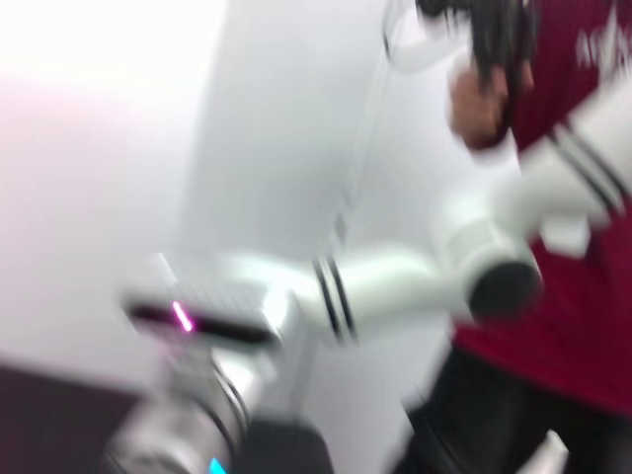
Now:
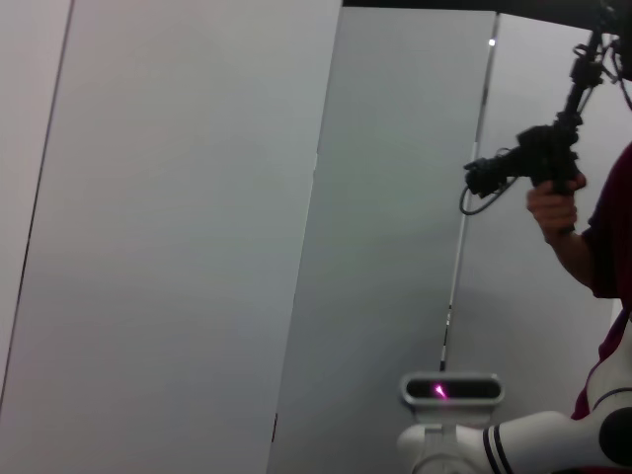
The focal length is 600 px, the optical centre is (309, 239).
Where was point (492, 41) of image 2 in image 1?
out of view
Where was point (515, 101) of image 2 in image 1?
out of view
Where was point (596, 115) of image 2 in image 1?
out of view
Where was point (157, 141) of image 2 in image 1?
out of view
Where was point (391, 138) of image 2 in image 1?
out of view
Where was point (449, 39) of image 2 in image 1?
out of view
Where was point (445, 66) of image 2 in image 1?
out of view
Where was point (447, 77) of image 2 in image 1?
out of view
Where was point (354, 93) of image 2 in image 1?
out of view
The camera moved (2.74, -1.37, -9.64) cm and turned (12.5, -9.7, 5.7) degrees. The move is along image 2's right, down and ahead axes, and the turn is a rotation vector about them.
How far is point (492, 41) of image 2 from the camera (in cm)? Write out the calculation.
In image 1: out of view, so can't triangulate
Estimated depth: about 155.4 cm
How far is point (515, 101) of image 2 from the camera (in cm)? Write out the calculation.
In image 1: out of view, so can't triangulate
Estimated depth: about 154.3 cm
